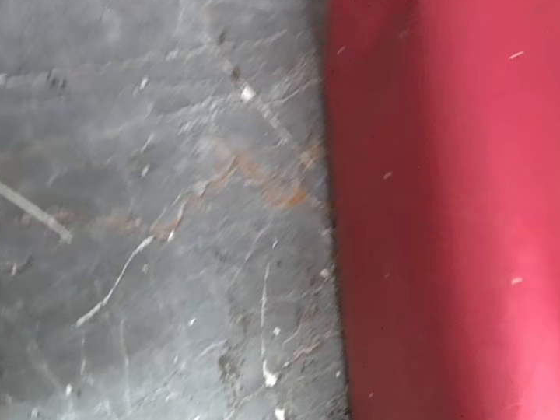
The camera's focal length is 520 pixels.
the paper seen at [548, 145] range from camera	13.9 cm
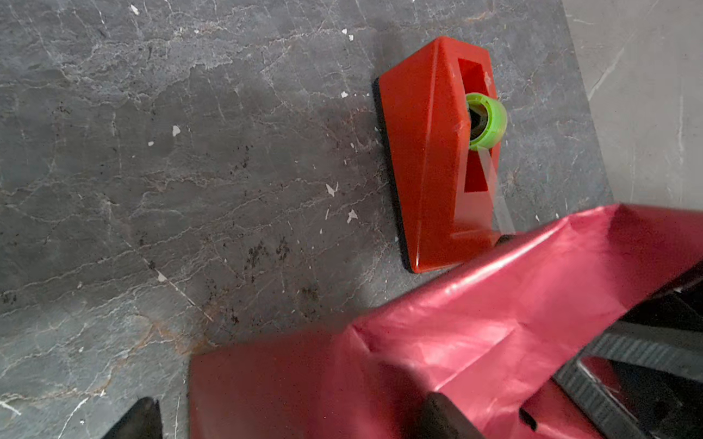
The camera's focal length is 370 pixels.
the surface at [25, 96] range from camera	14.9 cm
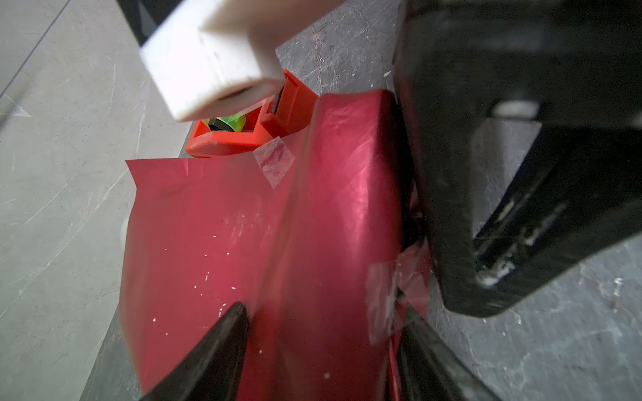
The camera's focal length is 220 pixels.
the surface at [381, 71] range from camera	20.2 cm
